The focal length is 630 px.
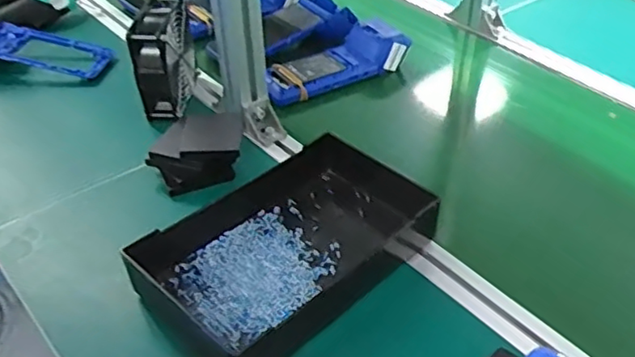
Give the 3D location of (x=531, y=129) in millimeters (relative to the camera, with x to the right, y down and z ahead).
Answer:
(389, -91, 1115)

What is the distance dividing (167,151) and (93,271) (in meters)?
0.15

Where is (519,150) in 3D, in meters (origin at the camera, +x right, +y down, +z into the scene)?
(0.377, -0.052, 1.140)

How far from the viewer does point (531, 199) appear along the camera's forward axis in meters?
1.20

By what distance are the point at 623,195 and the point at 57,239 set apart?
967 millimetres

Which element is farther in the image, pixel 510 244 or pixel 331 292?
pixel 510 244

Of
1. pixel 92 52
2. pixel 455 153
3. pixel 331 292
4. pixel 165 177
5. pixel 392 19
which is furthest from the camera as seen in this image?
pixel 455 153

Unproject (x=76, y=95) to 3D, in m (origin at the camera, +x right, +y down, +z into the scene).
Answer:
(-0.323, -0.110, 0.886)

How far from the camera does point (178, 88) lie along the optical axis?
800 mm

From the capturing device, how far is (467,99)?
1.08 m

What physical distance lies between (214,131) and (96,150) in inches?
11.40

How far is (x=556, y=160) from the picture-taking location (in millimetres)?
1153

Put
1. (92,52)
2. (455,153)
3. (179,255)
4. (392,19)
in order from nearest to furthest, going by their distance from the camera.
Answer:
(179,255)
(92,52)
(392,19)
(455,153)

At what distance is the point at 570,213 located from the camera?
3.854 ft

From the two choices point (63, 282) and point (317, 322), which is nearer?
point (317, 322)

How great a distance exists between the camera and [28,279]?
2.032ft

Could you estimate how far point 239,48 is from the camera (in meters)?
0.74

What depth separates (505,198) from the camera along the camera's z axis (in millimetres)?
1188

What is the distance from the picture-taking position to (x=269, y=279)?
1.924 ft

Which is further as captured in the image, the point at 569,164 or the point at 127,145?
the point at 569,164

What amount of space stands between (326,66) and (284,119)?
0.10 meters

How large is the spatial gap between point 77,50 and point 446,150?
2.033 feet

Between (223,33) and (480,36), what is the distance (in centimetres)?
45.4
